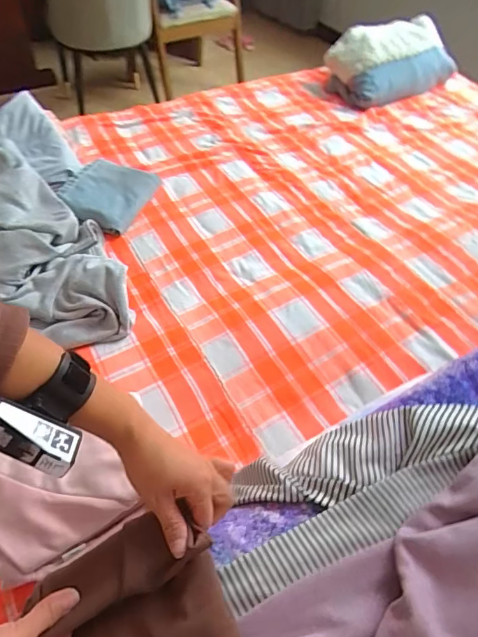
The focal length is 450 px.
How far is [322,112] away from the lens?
1416mm

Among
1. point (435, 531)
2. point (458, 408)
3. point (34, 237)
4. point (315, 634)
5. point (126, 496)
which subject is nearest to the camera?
point (315, 634)

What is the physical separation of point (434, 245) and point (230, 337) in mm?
528

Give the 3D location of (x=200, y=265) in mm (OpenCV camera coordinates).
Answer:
(-85, -116, 986)

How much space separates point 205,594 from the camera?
37.2cm

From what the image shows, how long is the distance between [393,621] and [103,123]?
4.647 feet

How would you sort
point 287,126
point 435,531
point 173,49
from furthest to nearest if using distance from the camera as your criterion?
point 173,49 > point 287,126 > point 435,531

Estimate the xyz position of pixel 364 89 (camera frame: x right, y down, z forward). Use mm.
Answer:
(393, -720, 1407)

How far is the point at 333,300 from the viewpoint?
910 millimetres

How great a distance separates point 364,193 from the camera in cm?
115.7

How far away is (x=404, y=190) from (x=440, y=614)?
1.027 metres

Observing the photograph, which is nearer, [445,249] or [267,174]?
[445,249]

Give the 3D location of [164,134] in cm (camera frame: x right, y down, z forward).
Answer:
(-21.9, -54.1, 132.0)

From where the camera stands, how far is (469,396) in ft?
1.674

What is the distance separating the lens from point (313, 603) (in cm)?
37.8

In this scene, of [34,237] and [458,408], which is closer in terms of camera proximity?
[458,408]

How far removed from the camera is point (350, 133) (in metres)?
1.344

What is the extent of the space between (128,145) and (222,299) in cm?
65.2

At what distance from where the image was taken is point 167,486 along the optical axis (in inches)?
15.09

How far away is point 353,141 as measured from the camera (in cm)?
130.9

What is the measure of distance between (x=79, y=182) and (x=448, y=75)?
129.5 centimetres

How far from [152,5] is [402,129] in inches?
53.88

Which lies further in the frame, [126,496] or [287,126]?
[287,126]
